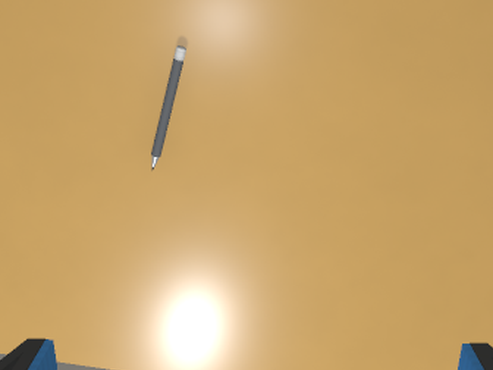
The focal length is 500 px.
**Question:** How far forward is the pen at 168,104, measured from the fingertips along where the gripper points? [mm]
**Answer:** About 254 millimeters, forward only.

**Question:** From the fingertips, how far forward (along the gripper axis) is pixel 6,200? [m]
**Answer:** 0.256 meters in the pointing direction.

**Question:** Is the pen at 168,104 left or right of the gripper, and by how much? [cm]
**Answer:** About 6.9 centimeters to the left.

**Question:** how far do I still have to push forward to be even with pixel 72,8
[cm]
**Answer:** About 26.0 centimeters along the axis.

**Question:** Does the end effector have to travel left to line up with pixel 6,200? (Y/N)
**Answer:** Y

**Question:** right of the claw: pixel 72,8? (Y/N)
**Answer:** N

